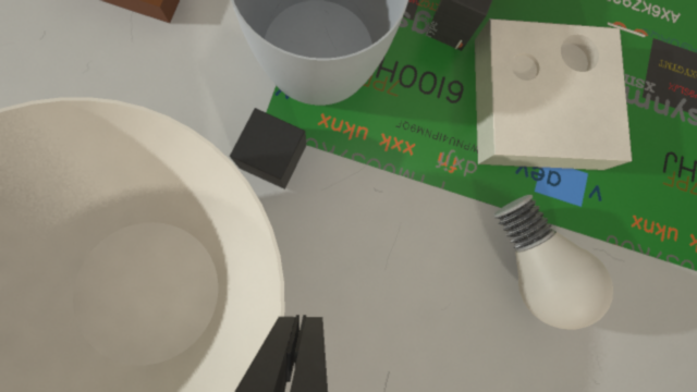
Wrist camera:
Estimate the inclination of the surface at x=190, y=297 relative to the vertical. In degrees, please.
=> Around 90 deg
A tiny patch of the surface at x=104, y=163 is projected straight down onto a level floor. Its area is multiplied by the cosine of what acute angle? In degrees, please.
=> Around 61 deg
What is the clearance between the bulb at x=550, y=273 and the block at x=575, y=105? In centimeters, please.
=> Around 2.5cm
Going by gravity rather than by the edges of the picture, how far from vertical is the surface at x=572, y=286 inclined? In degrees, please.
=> Around 67 deg
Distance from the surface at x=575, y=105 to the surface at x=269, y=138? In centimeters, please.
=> Around 19.5cm
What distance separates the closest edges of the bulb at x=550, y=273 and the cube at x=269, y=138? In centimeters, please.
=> Around 12.5cm
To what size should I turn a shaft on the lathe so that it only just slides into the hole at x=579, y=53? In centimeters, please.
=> Around 2.7cm
